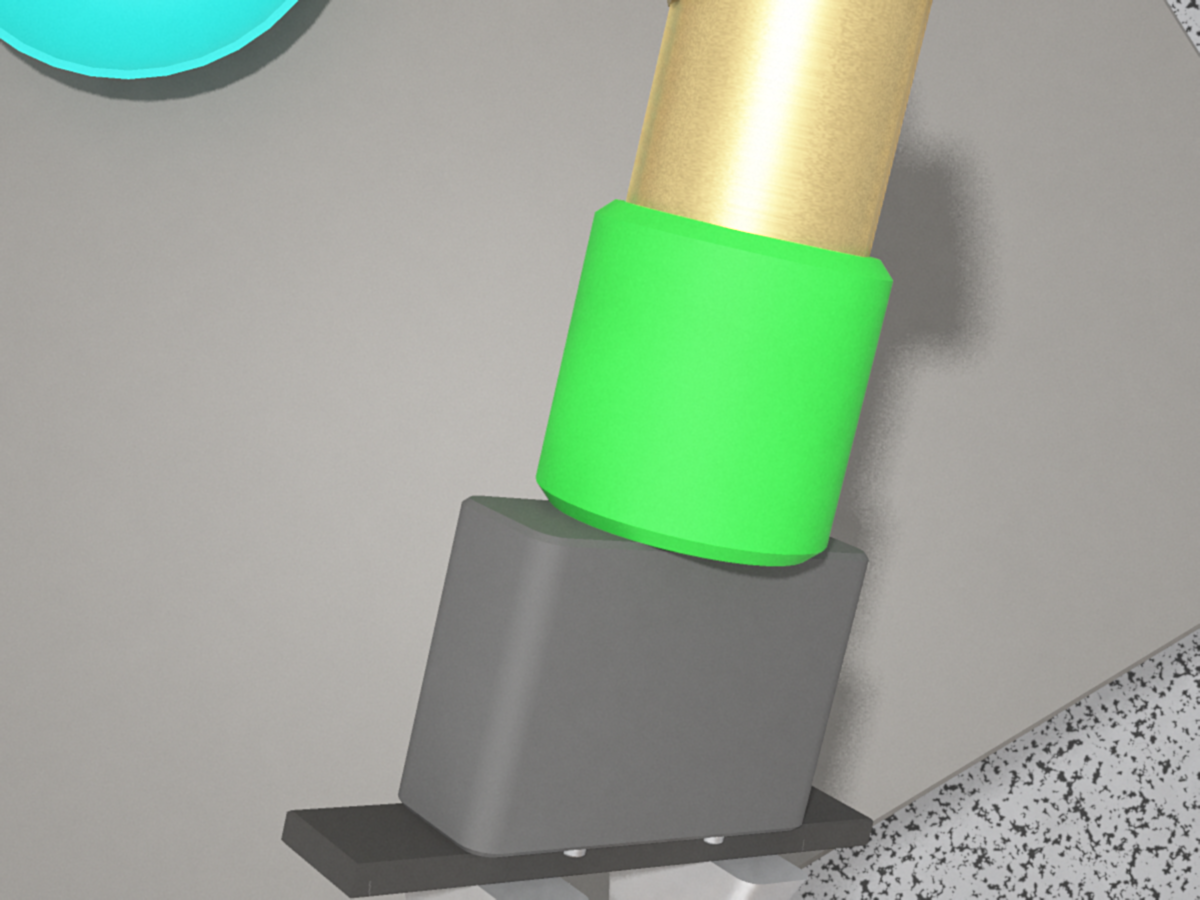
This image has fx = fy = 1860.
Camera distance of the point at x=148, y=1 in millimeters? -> 698
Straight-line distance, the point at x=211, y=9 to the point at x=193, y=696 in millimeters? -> 255
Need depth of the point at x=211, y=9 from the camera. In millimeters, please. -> 693
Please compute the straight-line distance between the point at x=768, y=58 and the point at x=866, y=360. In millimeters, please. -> 55
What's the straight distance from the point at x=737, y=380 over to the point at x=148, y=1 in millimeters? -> 465
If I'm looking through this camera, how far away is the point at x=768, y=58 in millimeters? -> 302
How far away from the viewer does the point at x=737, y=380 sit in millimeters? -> 305
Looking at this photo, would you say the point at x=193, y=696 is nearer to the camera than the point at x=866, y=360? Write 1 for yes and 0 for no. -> 0
